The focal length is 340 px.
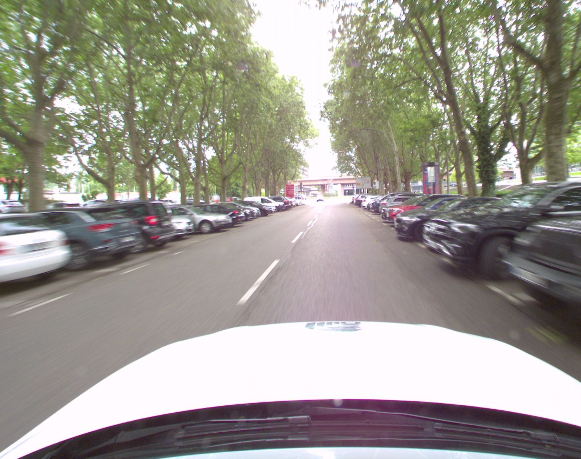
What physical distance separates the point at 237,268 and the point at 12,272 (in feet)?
13.0

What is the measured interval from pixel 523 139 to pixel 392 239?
2032 centimetres

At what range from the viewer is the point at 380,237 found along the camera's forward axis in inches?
464

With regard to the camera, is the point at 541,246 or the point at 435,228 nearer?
the point at 541,246

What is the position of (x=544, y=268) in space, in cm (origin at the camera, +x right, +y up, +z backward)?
(303, -47, -381)

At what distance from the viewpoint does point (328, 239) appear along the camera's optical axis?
11.6 meters

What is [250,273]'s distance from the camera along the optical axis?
710 cm

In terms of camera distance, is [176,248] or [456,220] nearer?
[456,220]

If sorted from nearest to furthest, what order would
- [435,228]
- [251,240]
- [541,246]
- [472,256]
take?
[541,246], [472,256], [435,228], [251,240]

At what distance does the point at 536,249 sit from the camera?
3.96 metres

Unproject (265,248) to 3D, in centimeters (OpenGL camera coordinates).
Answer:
(-68, -54, -1025)

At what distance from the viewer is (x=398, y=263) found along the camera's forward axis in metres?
7.38

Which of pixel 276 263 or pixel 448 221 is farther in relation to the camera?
pixel 276 263

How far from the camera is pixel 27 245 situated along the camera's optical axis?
7.19m

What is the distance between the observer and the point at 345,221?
61.5 ft

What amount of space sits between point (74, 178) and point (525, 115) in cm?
5402

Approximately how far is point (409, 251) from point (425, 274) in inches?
96.6

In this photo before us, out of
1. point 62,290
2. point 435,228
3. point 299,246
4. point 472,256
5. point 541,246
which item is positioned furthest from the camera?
point 299,246

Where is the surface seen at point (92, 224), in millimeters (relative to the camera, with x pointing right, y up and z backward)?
(-4784, 177, -8980)

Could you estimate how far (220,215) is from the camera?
55.9ft

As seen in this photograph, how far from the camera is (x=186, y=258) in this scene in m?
9.63

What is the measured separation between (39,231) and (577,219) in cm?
916

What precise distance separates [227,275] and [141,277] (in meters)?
1.85
